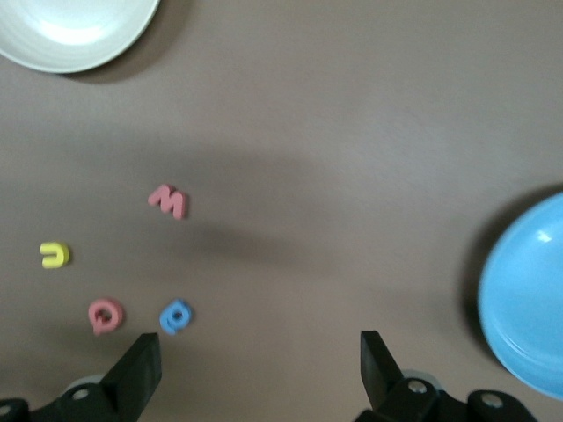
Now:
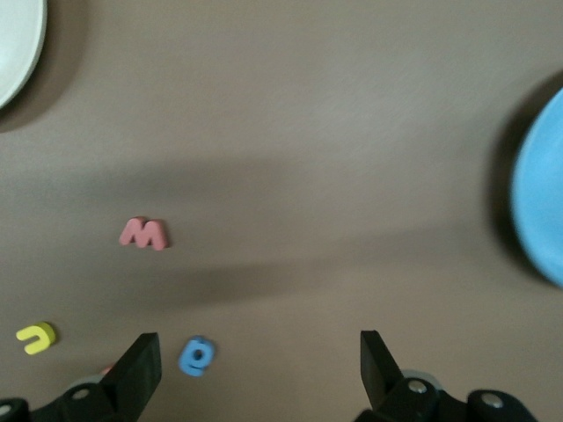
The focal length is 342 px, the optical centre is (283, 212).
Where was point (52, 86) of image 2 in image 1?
[140, 60]
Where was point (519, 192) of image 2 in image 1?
[490, 272]
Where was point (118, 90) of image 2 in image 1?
[189, 79]
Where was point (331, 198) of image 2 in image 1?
[331, 223]
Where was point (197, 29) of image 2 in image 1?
[268, 52]
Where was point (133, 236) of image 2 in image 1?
[159, 200]
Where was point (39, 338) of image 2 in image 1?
[56, 256]
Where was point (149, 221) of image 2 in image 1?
[176, 191]
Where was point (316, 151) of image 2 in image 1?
[331, 181]
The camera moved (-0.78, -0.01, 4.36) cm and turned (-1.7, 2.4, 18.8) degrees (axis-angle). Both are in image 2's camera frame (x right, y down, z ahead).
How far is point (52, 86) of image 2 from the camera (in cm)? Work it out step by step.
In image 1: (140, 60)
Lens distortion: small
With the camera's turn undone = (140, 60) rotated by (1.7, -2.4, -18.8) degrees = (76, 103)
Disparity in x = 76 − 52 = 24 px
Pixels from centre = 76 − 283 = -207 px
Depth = (focal length × move right − pixels from centre × move ahead) ÷ disparity = (342 × (-0.78) − (-207) × 4.36) ÷ 24 = (-266.76 − (-902.52)) ÷ 24 = 635.76 ÷ 24 = 26.5 cm
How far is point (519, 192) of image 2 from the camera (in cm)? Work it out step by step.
In image 1: (490, 272)
Lens distortion: small
With the camera's turn undone = (490, 272) rotated by (1.7, -2.4, -18.8) degrees = (477, 195)
Disparity in x = 477 − 519 = -42 px
Pixels from centre = 477 − 283 = 194 px
Depth = (focal length × move right − pixels from centre × move ahead) ÷ disparity = (342 × (-0.78) − 194 × 4.36) ÷ (-42) = (-266.76 − 845.84) ÷ (-42) = -1112.6 ÷ (-42) = 26.5 cm
